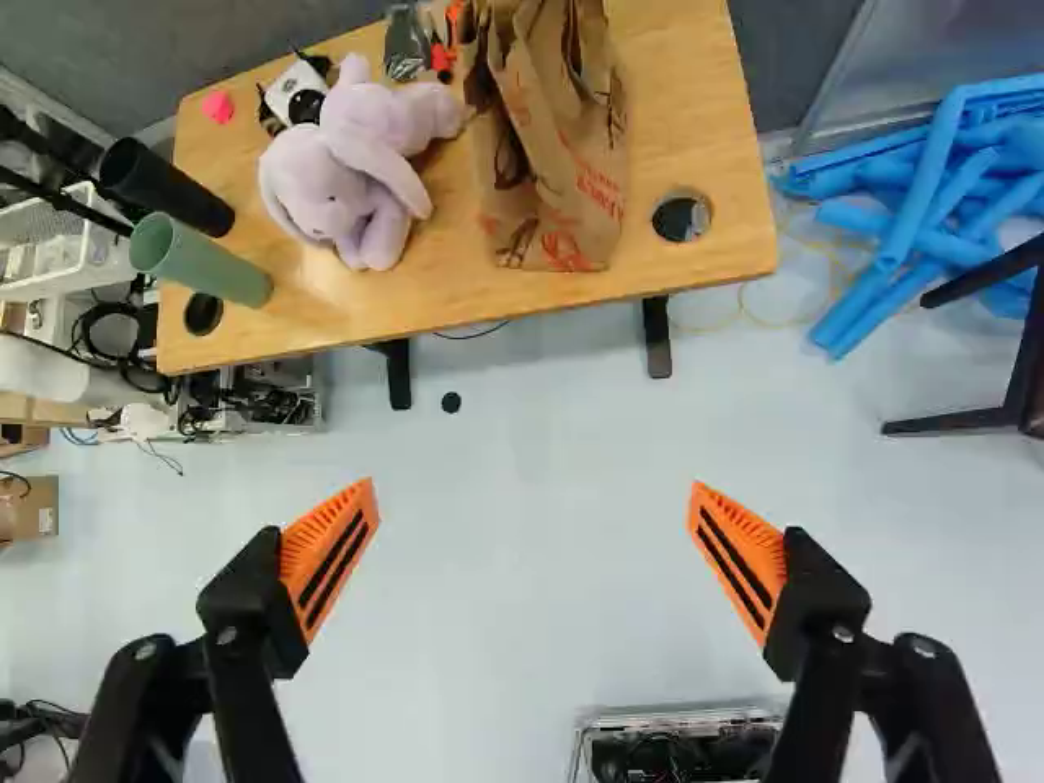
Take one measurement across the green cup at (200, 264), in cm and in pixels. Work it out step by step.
True span ≈ 7.4 cm
Opposite edges: (193, 287), (209, 239)
Apparent span = √((209 − 193)² + (287 − 239)²) = 51 px
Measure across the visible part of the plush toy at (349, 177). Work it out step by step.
True span ≈ 25.6 cm
Opposite edges: (313, 243), (399, 88)
Apparent span = √((399 − 313)² + (243 − 88)²) = 177 px
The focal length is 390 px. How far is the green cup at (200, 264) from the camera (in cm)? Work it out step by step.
Distance = focal length × true span ÷ apparent span = 390 × 7.4 ÷ 51 = 56.6 cm
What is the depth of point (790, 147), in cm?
114.1
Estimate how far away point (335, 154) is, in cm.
46.1
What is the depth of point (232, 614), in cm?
10.3
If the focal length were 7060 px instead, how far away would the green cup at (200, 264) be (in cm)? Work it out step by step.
Distance = focal length × true span ÷ apparent span = 7060 × 7.4 ÷ 51 = 1024.4 cm
